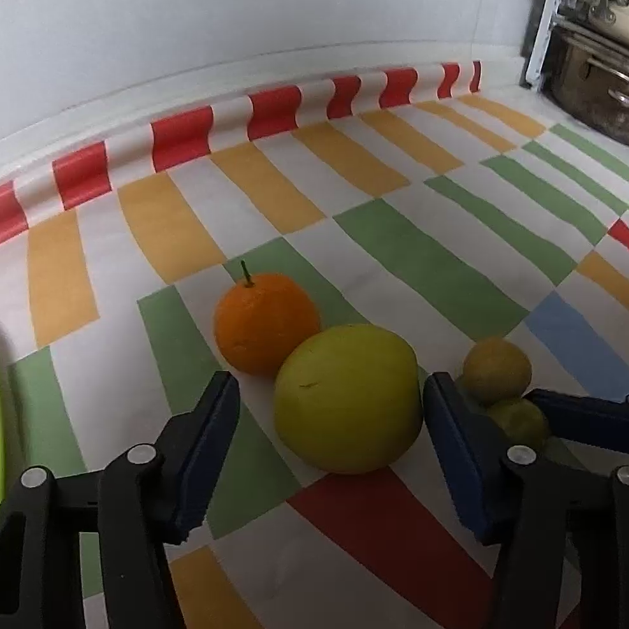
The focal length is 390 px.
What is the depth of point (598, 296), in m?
0.20
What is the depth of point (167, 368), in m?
0.15
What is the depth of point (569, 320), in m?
0.18
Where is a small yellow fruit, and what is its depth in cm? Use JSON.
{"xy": [520, 420], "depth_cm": 12.0}
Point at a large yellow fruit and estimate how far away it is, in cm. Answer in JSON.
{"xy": [347, 391], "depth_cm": 10.5}
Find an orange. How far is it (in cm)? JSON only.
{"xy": [266, 317], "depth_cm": 13.5}
